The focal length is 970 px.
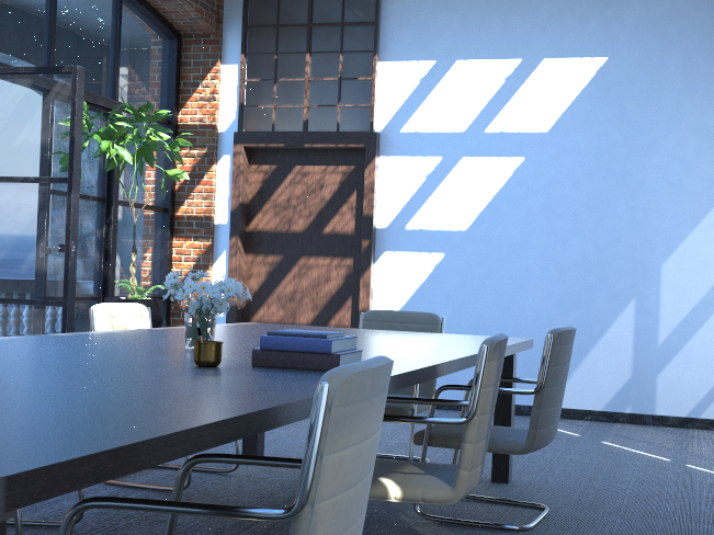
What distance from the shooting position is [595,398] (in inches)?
317

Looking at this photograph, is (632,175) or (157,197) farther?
(157,197)

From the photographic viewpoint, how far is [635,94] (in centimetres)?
801

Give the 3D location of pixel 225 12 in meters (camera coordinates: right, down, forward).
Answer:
(-1.23, -2.40, 9.32)

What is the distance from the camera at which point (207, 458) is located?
2499 millimetres

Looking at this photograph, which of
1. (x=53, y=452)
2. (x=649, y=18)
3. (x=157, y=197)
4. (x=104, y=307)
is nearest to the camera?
(x=53, y=452)

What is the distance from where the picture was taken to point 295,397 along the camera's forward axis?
2.34 m

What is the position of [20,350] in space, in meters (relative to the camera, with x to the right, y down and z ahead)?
(-1.15, 0.28, 3.42)

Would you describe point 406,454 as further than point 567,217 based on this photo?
No

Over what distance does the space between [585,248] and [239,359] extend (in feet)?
17.4

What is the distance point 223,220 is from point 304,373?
6448 mm

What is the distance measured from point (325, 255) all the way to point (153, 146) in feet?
5.94

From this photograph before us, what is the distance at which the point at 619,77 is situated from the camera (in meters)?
8.06

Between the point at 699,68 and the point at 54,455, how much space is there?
24.2ft

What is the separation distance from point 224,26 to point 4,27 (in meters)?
2.48

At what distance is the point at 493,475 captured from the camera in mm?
5397

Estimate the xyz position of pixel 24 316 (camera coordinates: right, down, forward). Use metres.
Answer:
(-2.26, 0.34, 6.83)

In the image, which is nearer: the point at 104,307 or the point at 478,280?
the point at 104,307

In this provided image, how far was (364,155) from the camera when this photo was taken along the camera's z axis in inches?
349

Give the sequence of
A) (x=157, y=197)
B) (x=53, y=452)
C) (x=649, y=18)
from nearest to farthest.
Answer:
(x=53, y=452) < (x=649, y=18) < (x=157, y=197)

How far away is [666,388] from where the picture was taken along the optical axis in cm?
785

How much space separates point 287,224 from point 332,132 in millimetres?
964

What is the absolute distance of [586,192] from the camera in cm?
813
